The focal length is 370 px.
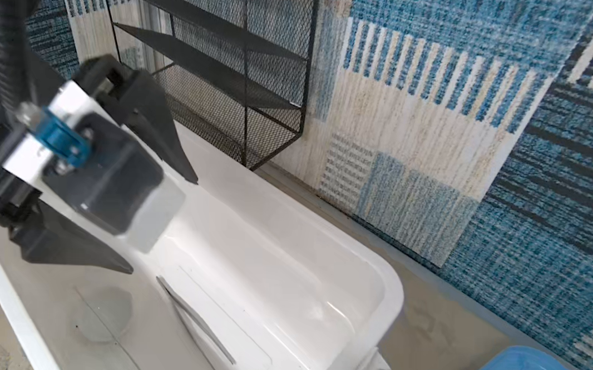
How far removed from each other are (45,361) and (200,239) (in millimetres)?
258

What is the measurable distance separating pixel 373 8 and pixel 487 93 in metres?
0.15

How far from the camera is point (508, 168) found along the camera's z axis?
0.47 m

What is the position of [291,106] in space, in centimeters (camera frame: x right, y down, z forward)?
(-1.3, -10.3, 54.3)

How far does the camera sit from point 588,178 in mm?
428

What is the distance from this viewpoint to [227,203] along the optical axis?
400 millimetres

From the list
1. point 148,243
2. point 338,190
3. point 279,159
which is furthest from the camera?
point 279,159

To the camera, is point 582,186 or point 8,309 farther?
point 582,186

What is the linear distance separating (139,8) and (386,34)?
0.50 meters

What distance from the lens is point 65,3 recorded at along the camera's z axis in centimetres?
58.5

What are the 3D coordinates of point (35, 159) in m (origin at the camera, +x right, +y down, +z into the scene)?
(-0.094, -0.009, 0.118)

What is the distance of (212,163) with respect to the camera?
0.39 m

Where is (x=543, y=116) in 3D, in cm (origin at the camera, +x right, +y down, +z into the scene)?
(22.4, -6.1, 42.6)

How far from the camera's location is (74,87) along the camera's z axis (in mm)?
127

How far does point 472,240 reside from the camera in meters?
0.52

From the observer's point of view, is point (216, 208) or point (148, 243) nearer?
point (148, 243)

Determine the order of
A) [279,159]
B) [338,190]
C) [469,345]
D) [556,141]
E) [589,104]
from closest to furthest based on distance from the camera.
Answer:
1. [589,104]
2. [556,141]
3. [469,345]
4. [338,190]
5. [279,159]

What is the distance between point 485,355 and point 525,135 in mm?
224

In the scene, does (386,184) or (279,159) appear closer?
(386,184)

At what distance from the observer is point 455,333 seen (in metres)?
0.49

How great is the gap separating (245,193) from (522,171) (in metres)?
0.29

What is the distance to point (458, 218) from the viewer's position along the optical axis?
523 mm

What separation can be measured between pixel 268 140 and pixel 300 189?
94 millimetres
